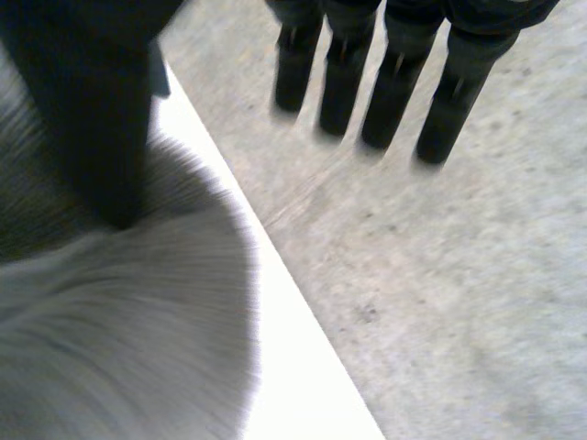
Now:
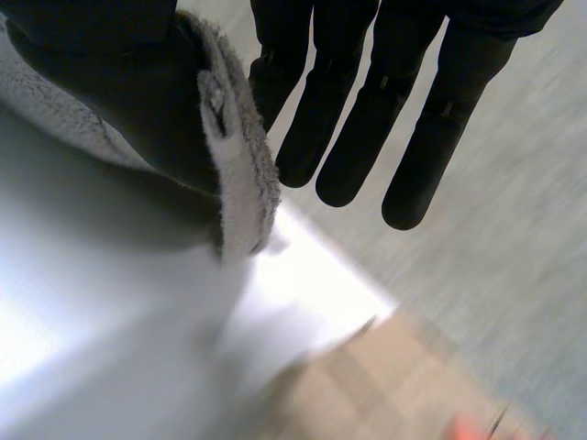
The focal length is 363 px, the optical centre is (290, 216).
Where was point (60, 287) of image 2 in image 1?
out of view
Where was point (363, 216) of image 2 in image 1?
[447, 415]
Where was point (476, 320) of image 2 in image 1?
out of view
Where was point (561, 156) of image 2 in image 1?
out of view
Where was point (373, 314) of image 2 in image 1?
out of view
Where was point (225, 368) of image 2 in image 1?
out of view
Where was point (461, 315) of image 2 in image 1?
out of view
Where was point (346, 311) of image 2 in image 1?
out of view
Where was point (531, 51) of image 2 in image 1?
out of view
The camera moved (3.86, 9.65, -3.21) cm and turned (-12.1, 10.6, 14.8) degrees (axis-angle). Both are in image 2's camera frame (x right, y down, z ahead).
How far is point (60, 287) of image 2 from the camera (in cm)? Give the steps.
In image 1: out of view, so can't triangulate
Depth by eye ≈ 19.4 cm
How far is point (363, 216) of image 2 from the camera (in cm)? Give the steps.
In image 1: (447, 415)
Lens distortion: small
Without the rotation = (447, 415) rotated by (12.1, -10.6, -14.8) degrees = (394, 285)
Shift in y = 285 − 216 = 69 px
Pixels from centre = 285 − 216 = 69 px
Depth = (focal length × move down − pixels from centre × move ahead) ÷ shift = (363 × 9.65 − 69 × (-3.21)) ÷ 69 = (3502.95 − (-221.49)) ÷ 69 = 3724.44 ÷ 69 = 54.0 cm
